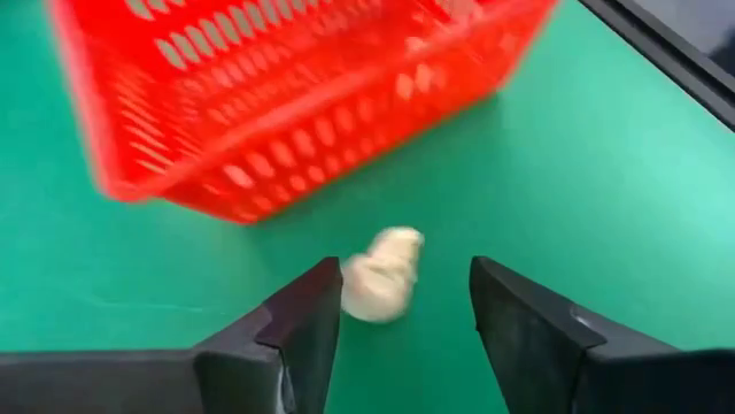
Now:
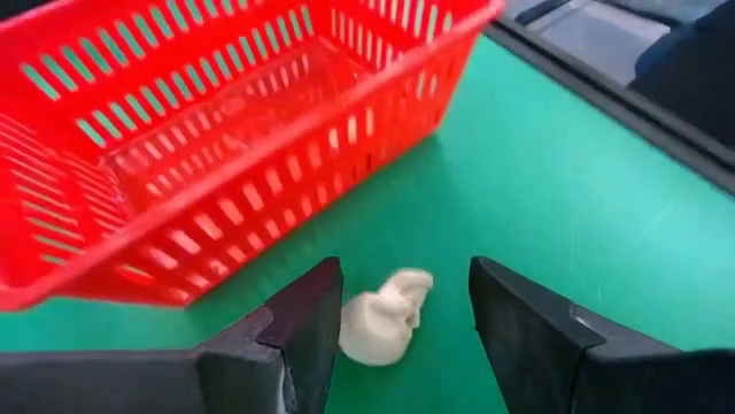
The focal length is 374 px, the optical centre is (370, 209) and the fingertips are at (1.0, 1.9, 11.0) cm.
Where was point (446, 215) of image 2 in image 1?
[494, 181]
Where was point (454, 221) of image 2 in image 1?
[501, 188]
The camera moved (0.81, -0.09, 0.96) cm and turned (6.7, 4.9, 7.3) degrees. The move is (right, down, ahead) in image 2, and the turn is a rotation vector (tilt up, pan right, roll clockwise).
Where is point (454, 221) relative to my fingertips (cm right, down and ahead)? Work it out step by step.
Match in image 1: (501, 188)
Lens distortion: small, but the shift is too small to rely on once the turn is undone
Depth by eye ≈ 15.9 cm
Right of the camera = (x − centre x) × depth ÷ focal length = (454 − 370) × 15.9 ÷ 374 = 3.6 cm
Down from the camera = (y − centre y) × depth ÷ focal length = (221 − 209) × 15.9 ÷ 374 = 0.5 cm
Offset = (right, down, depth) − fingertips = (3.6, 0.5, 15.9) − (1.0, 1.9, 11.0) = (2.6, -1.4, 4.9) cm
Between the fingers? no
